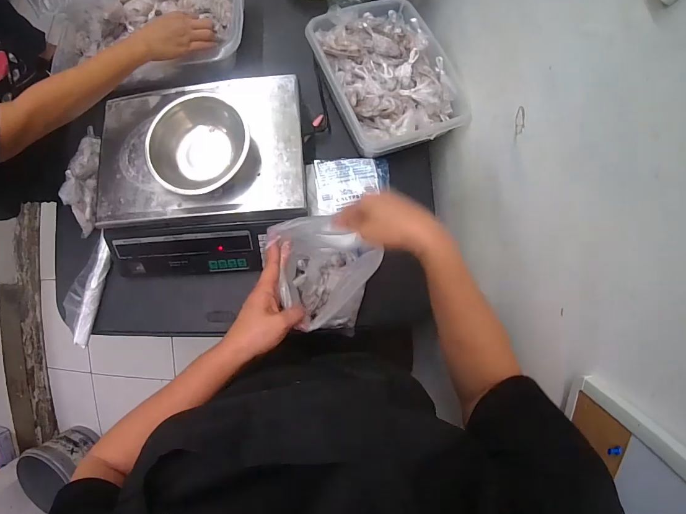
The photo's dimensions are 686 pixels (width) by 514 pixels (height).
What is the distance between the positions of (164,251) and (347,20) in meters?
0.50

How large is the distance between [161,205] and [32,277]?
1.31 m

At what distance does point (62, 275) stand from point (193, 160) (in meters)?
0.40

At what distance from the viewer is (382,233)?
41.0 centimetres

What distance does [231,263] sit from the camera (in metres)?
0.60

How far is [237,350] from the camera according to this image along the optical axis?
0.40 metres

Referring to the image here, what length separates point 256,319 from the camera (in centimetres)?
41.4

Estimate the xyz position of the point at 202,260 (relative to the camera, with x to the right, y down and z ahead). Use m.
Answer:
(-0.231, 0.007, 0.599)

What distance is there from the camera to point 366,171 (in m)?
0.65

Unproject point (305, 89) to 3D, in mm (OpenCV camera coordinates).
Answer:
(-65, -317, 668)

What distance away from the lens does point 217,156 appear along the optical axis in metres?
0.53

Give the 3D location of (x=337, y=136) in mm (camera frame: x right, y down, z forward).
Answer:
(-7, -219, 668)

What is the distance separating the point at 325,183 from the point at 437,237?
1.007 ft

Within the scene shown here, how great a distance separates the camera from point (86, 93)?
37.4cm

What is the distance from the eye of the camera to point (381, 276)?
0.86 metres

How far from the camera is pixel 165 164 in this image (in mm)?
493
